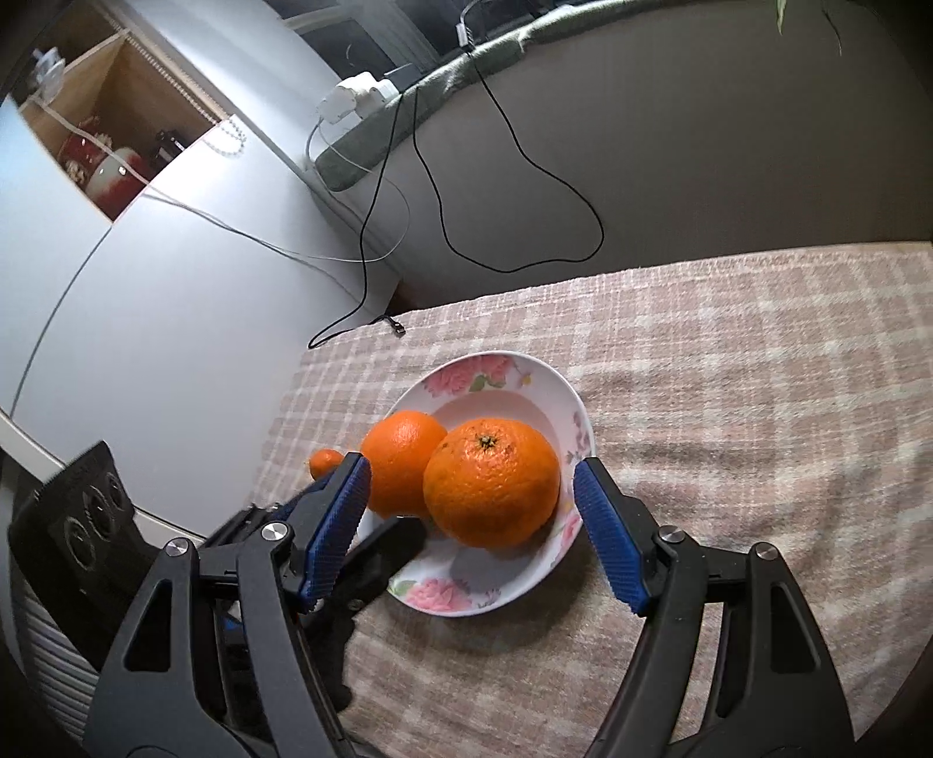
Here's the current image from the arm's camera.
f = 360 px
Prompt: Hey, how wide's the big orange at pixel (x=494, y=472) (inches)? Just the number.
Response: 2.8

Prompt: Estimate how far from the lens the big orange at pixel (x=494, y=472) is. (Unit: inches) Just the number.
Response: 6.5

